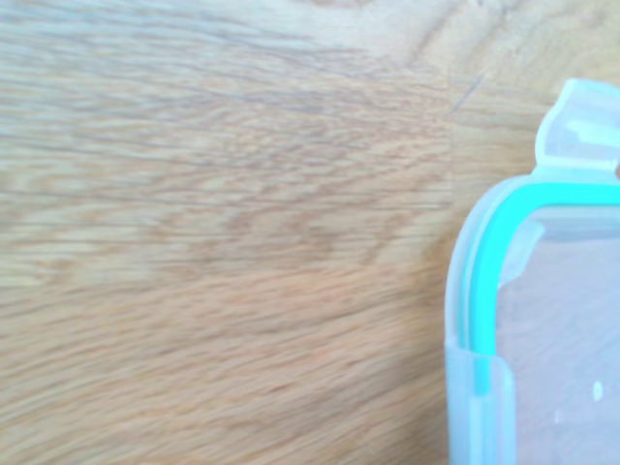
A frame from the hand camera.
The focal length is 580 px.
the surface at (474, 294) or the surface at (70, 368) farther away ... the surface at (474, 294)
the surface at (188, 315) depth from viewpoint ... 10.8cm
the surface at (242, 444)/the surface at (574, 268) closer to camera ... the surface at (242, 444)
more distant: the surface at (518, 263) or the surface at (127, 88) ... the surface at (518, 263)
